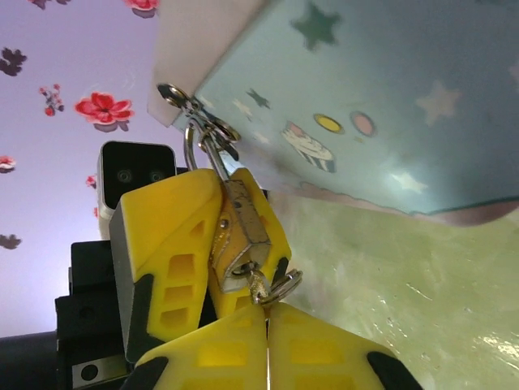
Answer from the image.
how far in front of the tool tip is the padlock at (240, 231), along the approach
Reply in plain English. Something like 0.011m.
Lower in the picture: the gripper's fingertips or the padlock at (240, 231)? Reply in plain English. In the picture, the gripper's fingertips appear lower than the padlock at (240, 231).
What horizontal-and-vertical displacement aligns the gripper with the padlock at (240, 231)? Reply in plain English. Slide 0.008m to the left and 0.023m up.
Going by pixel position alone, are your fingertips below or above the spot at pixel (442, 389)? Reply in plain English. In the frame, the fingertips are above the spot at pixel (442, 389).
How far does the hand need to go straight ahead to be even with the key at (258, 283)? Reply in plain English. The key at (258, 283): 0.017m.
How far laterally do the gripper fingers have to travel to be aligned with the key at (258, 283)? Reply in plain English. Maybe 0.003m to the left.
